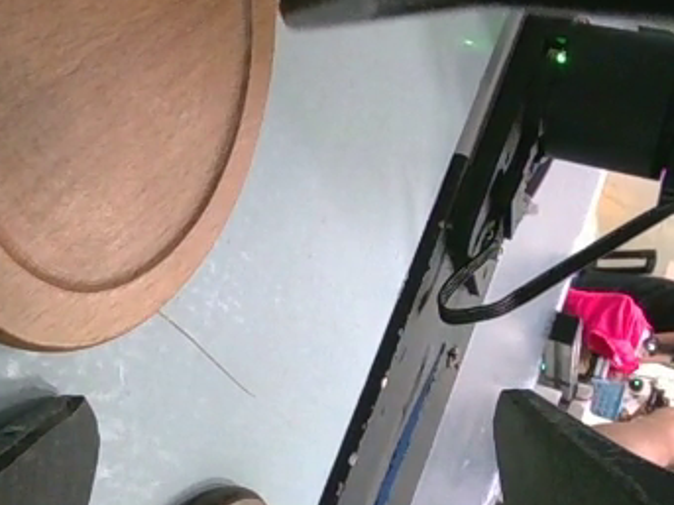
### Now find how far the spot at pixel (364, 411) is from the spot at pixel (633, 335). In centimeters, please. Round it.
I'd say 220 cm.

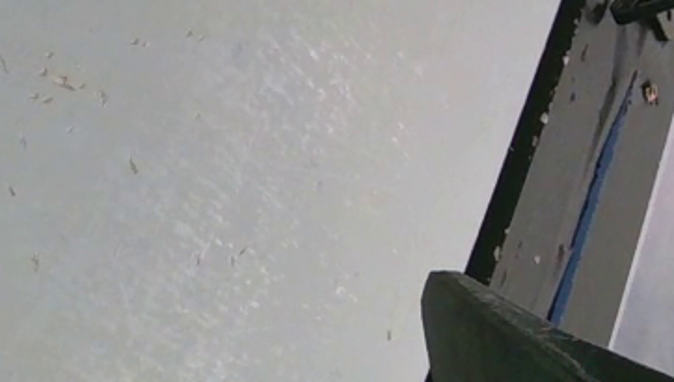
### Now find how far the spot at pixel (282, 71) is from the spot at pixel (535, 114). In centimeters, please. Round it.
I'd say 16 cm.

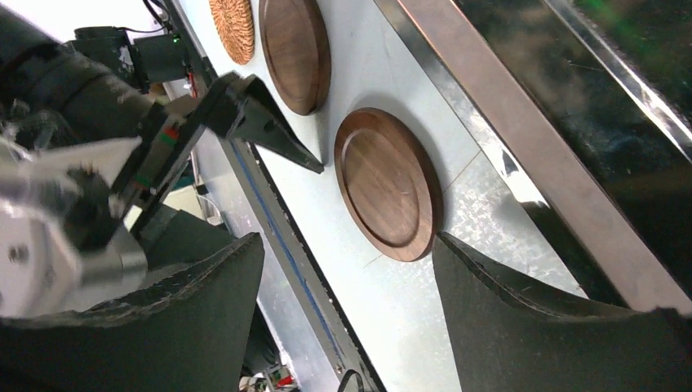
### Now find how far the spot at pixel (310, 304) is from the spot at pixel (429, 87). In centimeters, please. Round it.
I'd say 33 cm.

